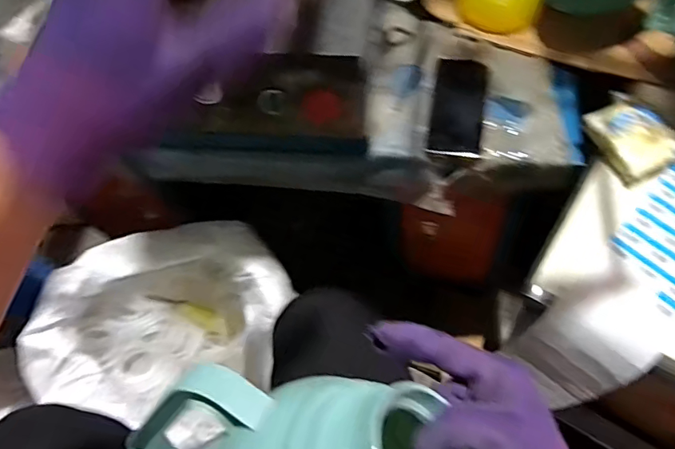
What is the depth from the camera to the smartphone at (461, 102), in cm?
65.5
